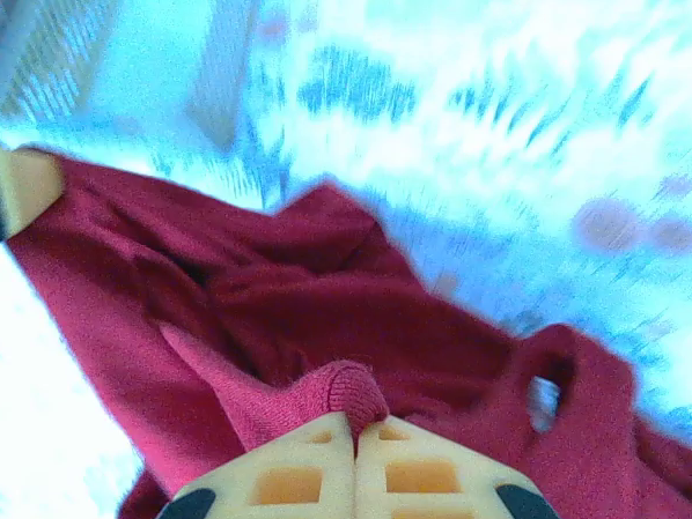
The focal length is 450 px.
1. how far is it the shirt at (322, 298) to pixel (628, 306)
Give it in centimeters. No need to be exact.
Estimated: 20 centimetres.
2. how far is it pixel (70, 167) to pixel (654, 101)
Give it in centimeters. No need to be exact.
Estimated: 39 centimetres.
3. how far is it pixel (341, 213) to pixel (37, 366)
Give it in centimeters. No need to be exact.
Estimated: 31 centimetres.
